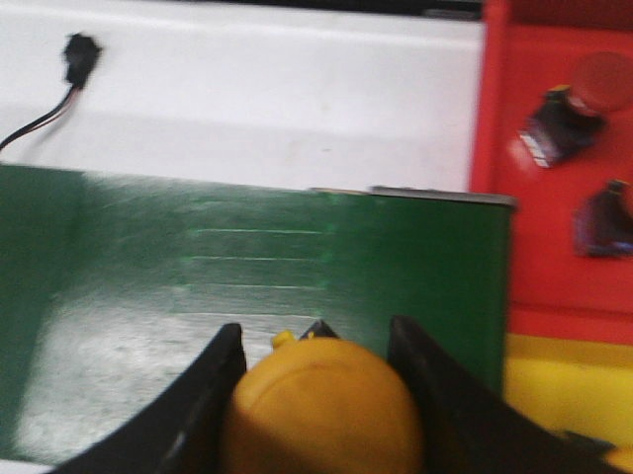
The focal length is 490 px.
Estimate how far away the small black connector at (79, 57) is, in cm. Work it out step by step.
Actual span ≈ 3.7 cm
Edges: (68, 80), (89, 37)
Apparent span = sqrt((89 - 68)^2 + (80 - 37)^2) = 48 px
Depth = focal length * actual span / apparent span = 490 * 3.7 / 48 = 37.8 cm
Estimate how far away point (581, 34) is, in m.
0.36
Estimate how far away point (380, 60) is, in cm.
36.8
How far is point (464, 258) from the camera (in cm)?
24.8
